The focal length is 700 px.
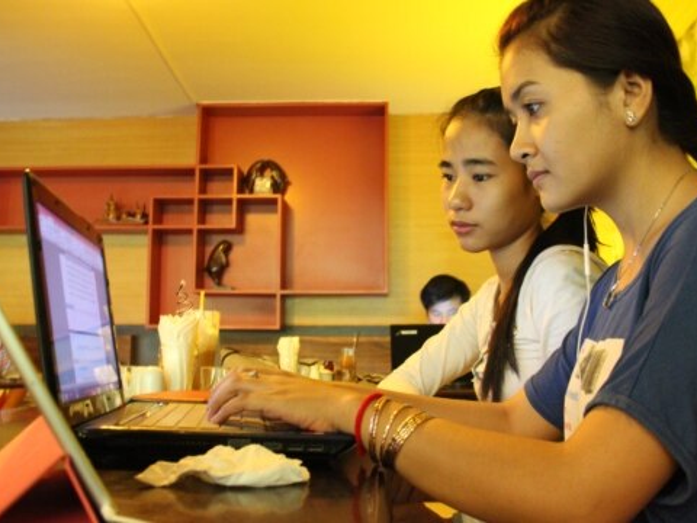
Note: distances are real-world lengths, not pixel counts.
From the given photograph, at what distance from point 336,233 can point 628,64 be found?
10.6 ft

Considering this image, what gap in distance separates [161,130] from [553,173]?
3688 millimetres

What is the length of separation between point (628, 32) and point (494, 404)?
57cm

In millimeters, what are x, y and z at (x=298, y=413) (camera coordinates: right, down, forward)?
(-61, 186, 861)

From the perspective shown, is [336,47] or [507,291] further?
[336,47]

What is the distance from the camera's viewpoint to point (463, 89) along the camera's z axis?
368cm

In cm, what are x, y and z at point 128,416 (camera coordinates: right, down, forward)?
(-29, 20, 94)

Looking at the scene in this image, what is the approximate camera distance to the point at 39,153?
4.27 m

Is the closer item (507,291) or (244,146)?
(507,291)

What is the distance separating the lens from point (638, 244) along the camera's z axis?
0.85 metres

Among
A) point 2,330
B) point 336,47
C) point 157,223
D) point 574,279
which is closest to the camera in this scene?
point 2,330

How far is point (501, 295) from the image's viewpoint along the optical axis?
139 centimetres

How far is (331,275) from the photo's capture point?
13.1 ft

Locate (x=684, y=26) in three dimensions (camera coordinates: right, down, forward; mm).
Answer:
(1463, -1021, 2984)

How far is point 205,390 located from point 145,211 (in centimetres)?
283

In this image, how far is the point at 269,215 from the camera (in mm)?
4026

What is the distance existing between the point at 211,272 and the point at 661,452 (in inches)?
136

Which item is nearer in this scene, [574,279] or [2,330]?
[2,330]

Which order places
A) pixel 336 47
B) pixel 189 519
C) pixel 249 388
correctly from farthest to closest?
pixel 336 47 > pixel 249 388 > pixel 189 519

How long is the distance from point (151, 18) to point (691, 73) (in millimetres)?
2316

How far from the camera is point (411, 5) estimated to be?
9.23 ft

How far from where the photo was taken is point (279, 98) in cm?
388

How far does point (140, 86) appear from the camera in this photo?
377 cm
